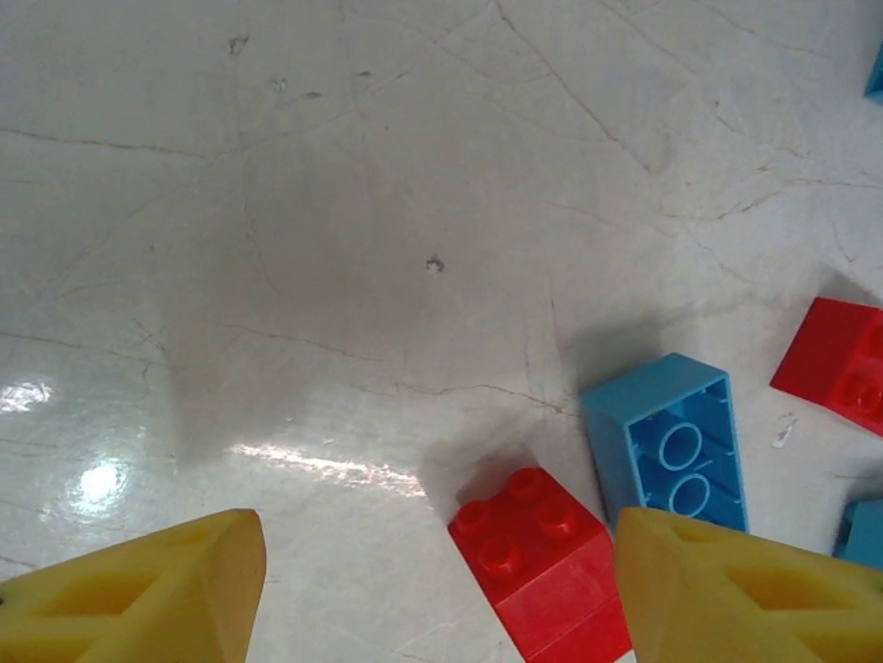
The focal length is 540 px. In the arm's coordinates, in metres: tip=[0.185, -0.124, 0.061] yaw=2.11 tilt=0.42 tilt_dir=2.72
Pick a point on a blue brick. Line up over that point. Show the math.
Blue brick: pixel (672, 442)
Spot straight below the gripper: (373, 438)
Error right in the image ≈ 0.076 m
Error up in the image ≈ -0.005 m
Image right, in the arm's axes = (cos(yaw), sin(yaw)) = (cos(2.11), sin(2.11)) = (-0.513, 0.858)
Image up, in the arm's axes = (-sin(yaw), cos(yaw)) = (-0.858, -0.513)
Move = error right * image right + error up * image up = 0.076 * (-0.513, 0.858) + (-0.005) * (-0.858, -0.513) = (-0.035, 0.068) m
Goal = tip + move = (0.185, -0.124) + (-0.035, 0.068) = (0.150, -0.056) m
Length of the move = sqrt((-0.035)^2 + 0.068^2) = 0.076 m
Lined up already (within 0.02 m)? 0.076 >= 0.02, so no
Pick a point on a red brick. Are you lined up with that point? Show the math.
Red brick: pixel (545, 568)
Spot straight below the gripper: (373, 438)
Error right in the image ≈ 0.031 m
Error up in the image ≈ -0.023 m
Image right, in the arm's axes = (cos(yaw), sin(yaw)) = (cos(2.11), sin(2.11)) = (-0.513, 0.858)
Image up, in the arm's axes = (-sin(yaw), cos(yaw)) = (-0.858, -0.513)
Move = error right * image right + error up * image up = 0.031 * (-0.513, 0.858) + (-0.023) * (-0.858, -0.513) = (0.004, 0.038) m
Goal = tip + move = (0.185, -0.124) + (0.004, 0.038) = (0.189, -0.086) m
Length of the move = sqrt(0.004^2 + 0.038^2) = 0.038 m
Lined up (within 0.02 m)? 0.038 >= 0.02, so no
